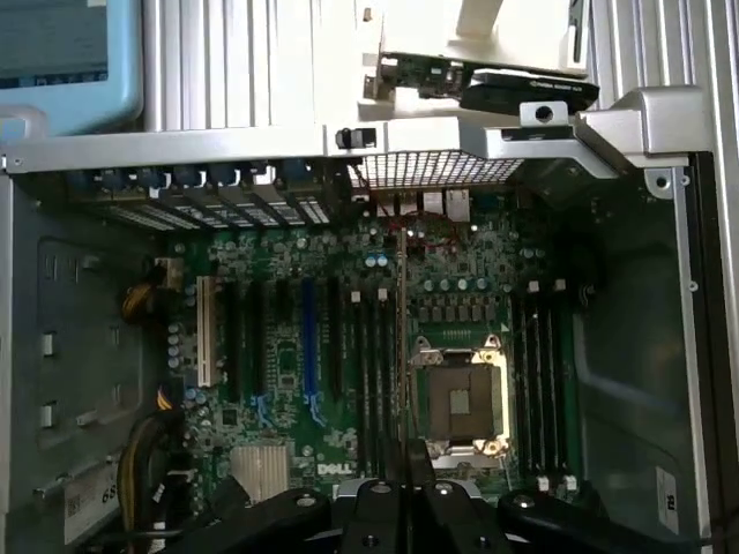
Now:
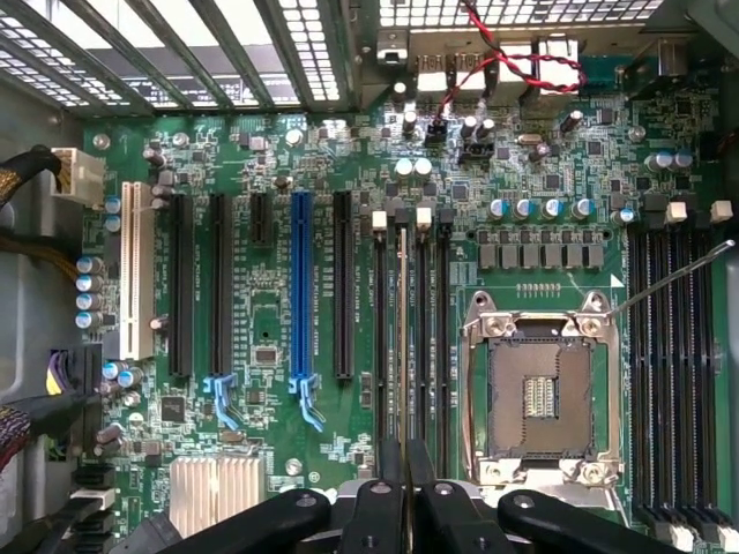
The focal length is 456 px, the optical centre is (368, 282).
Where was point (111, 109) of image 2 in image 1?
[187, 230]
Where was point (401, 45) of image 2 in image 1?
[365, 194]
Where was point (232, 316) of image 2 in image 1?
[266, 357]
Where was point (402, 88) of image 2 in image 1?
[367, 214]
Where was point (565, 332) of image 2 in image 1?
[473, 361]
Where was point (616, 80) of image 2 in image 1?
[499, 203]
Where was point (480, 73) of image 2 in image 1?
[414, 205]
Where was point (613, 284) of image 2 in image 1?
[503, 329]
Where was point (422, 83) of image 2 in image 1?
[379, 211]
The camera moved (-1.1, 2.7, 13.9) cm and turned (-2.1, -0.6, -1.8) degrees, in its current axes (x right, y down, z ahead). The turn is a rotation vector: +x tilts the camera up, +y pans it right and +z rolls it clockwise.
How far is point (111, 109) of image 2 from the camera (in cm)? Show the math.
Same point in image 1: (187, 230)
Lens distortion: small
Corrected for the turn = (187, 230) rotated by (2.1, 0.6, 1.8) degrees = (194, 208)
Disparity in y = 208 - 109 = 99 px
Pixels from centre = 208 - 282 = -74 px
Depth = (focal length × move down - pixels from centre × move ahead) / disparity = (456 × 2.7 - (-74) × 13.9) / 99 = (1231.2 - (-1028.6)) / 99 = 2259.8 / 99 = 22.8 cm
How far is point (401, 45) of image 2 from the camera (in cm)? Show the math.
Same point in image 1: (365, 194)
Lens distortion: small
Corrected for the turn = (365, 194) rotated by (2.1, 0.6, 1.8) degrees = (373, 177)
Disparity in y = 177 - 45 = 132 px
Pixels from centre = 177 - 282 = -105 px
Depth = (focal length × move down - pixels from centre × move ahead) / disparity = (456 × 2.7 - (-105) × 13.9) / 132 = (1231.2 - (-1459.5)) / 132 = 2690.7 / 132 = 20.4 cm
